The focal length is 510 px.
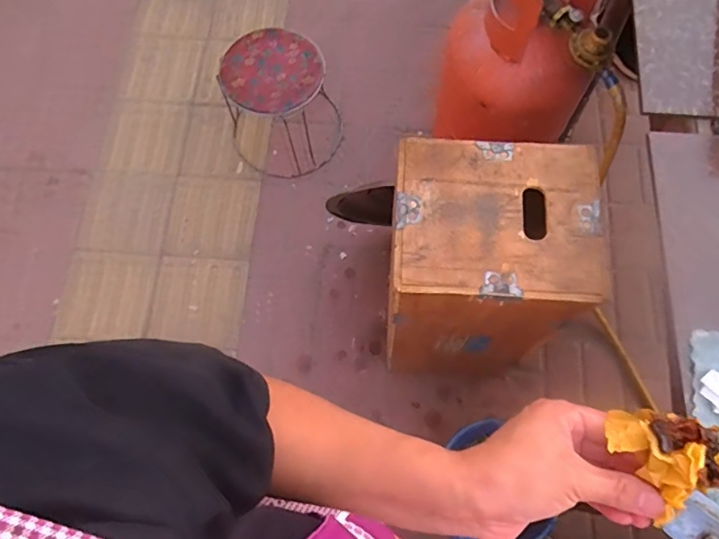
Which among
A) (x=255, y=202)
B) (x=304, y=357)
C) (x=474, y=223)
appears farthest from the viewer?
(x=255, y=202)

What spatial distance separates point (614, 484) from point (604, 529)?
1067 mm

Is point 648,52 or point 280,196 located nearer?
point 648,52

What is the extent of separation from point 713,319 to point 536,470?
1.524 ft

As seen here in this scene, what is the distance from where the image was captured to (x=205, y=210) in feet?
4.928

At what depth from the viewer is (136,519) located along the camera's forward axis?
194 mm

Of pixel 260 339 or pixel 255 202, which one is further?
pixel 255 202

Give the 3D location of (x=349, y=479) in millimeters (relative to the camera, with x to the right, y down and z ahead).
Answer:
(-6, 132, 317)

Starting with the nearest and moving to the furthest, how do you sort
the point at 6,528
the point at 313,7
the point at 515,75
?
the point at 6,528, the point at 515,75, the point at 313,7

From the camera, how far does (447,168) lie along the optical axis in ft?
2.551

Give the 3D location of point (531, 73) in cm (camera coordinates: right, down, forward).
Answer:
(33.9, -38.6, 100.2)

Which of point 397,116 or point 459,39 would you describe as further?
point 397,116

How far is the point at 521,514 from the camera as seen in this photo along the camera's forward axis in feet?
0.937

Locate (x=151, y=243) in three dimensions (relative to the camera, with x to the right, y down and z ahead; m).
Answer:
(-0.582, -0.073, 1.460)

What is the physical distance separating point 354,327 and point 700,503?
112.2cm

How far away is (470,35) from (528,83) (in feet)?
0.502

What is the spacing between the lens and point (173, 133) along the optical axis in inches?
64.47

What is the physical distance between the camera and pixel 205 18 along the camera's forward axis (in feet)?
5.742

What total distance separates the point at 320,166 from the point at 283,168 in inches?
4.25

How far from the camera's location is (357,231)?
1488 millimetres

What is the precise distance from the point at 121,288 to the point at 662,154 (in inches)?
52.33

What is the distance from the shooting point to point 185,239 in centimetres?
145.4

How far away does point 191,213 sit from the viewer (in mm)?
1487
